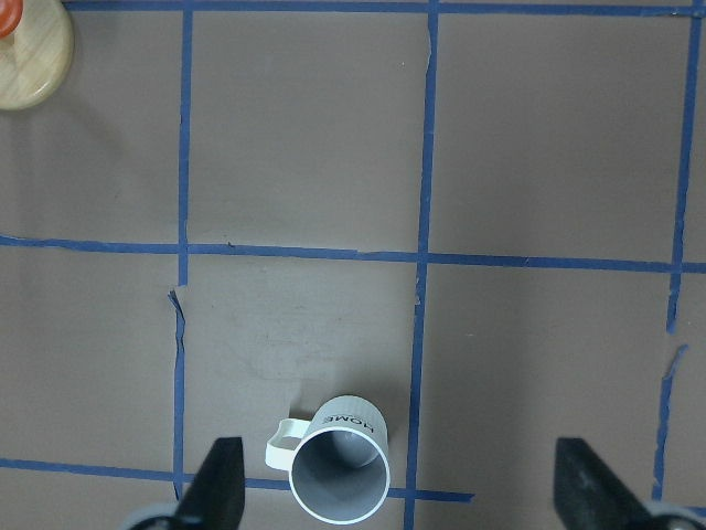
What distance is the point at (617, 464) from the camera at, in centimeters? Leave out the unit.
50.6
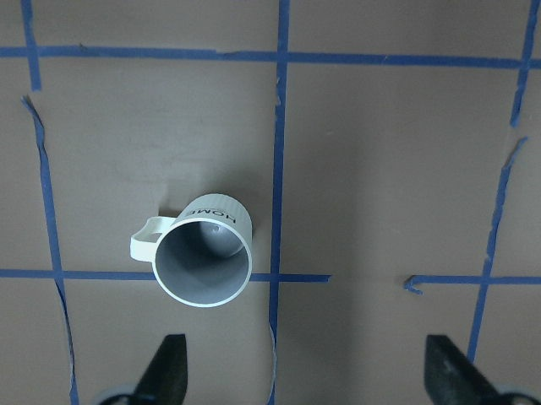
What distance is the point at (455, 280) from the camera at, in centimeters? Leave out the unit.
45.6
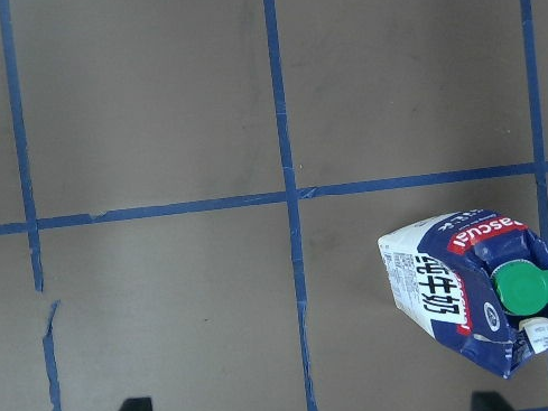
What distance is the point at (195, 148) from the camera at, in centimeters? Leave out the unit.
48.0
